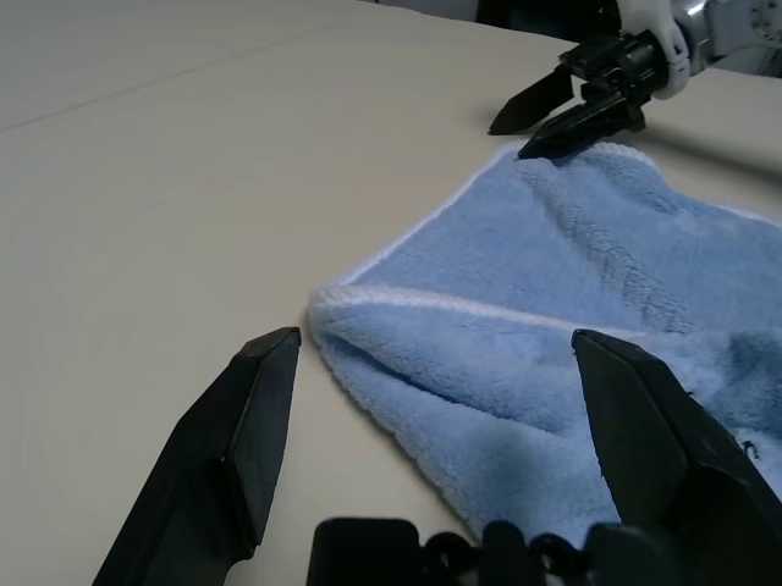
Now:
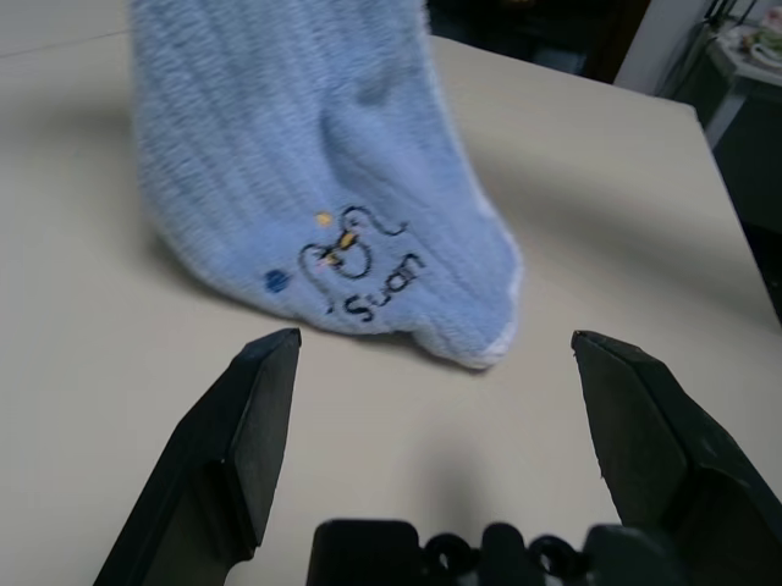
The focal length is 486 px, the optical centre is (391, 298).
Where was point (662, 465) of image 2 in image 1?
on the gripper
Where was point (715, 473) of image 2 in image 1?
on the gripper
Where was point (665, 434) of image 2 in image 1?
on the gripper
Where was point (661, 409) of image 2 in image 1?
on the gripper
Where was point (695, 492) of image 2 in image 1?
on the gripper
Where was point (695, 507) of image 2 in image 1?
on the gripper
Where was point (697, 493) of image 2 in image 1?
on the gripper
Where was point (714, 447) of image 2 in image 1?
on the gripper
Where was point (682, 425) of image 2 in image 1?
on the gripper
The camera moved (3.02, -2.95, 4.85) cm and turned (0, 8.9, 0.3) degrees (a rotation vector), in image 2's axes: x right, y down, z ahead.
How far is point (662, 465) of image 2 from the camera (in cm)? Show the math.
In image 1: it moves with the camera, so can't triangulate
Depth by eye ≈ 8.1 cm
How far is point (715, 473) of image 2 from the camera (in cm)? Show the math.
In image 1: it moves with the camera, so can't triangulate
Depth by eye ≈ 7.2 cm
